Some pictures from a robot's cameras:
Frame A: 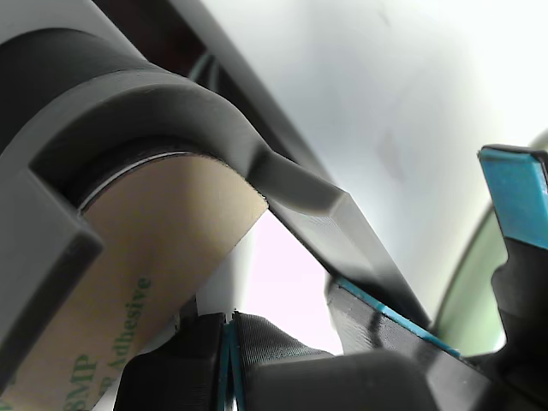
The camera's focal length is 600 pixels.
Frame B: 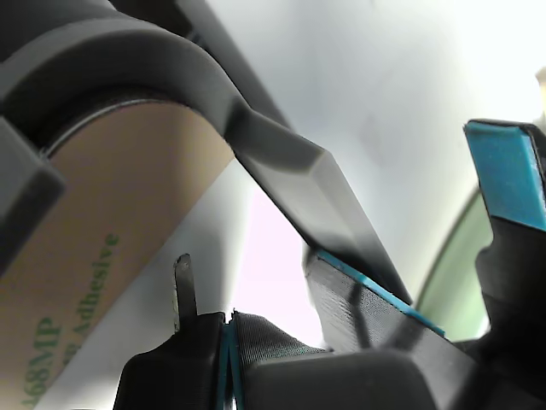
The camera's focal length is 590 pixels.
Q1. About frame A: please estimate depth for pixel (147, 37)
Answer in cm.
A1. 20.0 cm

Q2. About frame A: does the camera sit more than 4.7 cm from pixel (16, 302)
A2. yep

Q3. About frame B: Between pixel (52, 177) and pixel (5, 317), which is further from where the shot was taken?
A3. pixel (5, 317)

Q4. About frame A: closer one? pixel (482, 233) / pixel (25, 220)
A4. pixel (25, 220)

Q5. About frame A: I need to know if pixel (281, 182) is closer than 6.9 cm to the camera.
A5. nope

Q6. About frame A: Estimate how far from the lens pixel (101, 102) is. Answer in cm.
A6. 9.3 cm

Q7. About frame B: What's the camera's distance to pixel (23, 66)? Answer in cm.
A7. 8.1 cm

